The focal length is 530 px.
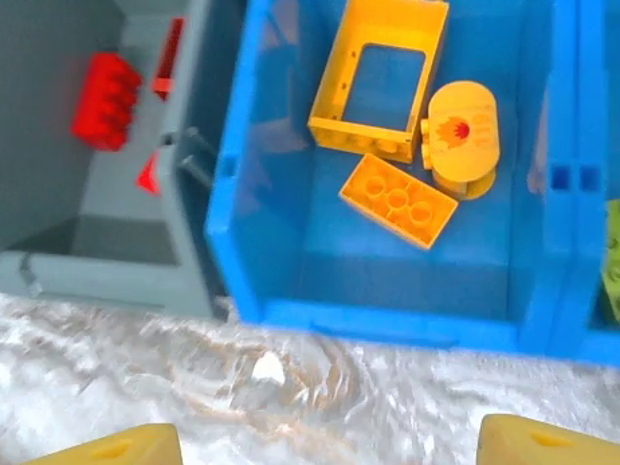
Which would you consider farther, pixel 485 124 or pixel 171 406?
pixel 171 406

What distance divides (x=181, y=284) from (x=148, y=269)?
2.5 centimetres

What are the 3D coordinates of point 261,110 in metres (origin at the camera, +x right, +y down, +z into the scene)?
(-0.024, -0.060, 0.261)

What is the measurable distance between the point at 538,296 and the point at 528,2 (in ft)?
0.614

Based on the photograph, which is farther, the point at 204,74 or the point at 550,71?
the point at 204,74

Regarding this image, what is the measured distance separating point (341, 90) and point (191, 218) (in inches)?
5.75

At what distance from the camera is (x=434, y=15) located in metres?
0.329

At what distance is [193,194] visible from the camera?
0.874ft

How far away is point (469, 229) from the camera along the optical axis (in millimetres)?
313

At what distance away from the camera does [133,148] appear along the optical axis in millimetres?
392

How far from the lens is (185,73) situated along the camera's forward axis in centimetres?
25.6

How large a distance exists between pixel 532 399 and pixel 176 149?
228 mm

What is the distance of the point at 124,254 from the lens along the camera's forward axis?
1.214ft

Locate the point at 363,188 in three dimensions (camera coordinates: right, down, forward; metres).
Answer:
(0.032, -0.026, 0.316)

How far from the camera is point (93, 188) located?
15.41 inches

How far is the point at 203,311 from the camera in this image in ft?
0.952

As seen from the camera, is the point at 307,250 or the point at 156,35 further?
the point at 156,35

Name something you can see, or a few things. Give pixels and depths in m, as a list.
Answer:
- gray bin (93, 278): 0.306 m
- blue bin (388, 319): 0.258 m
